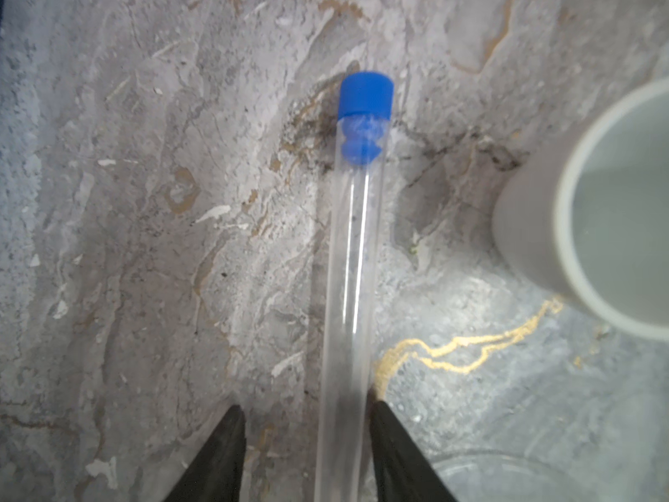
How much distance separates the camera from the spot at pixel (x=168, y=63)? Roughly 90 millimetres from the viewpoint.
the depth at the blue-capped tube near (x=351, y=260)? Roughly 94 millimetres.
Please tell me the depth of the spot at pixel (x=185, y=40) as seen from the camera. That's 90 millimetres.
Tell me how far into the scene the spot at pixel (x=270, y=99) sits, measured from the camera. Approximately 92 millimetres.
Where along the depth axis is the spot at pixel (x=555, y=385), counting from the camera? About 98 millimetres.
